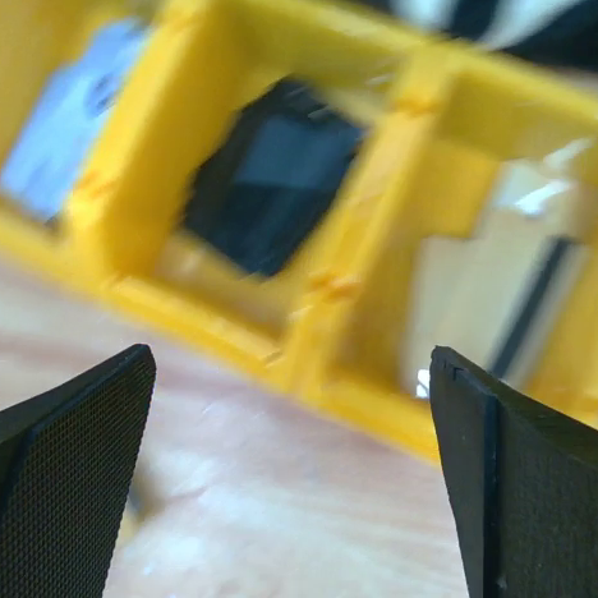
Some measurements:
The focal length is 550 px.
[request] Determine the axial distance between the fingertips and the yellow bin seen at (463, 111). (in metres) Digits only.
[reply] 0.163
[request] So is the yellow bin left of the fingers, or right of them?
[reply] right
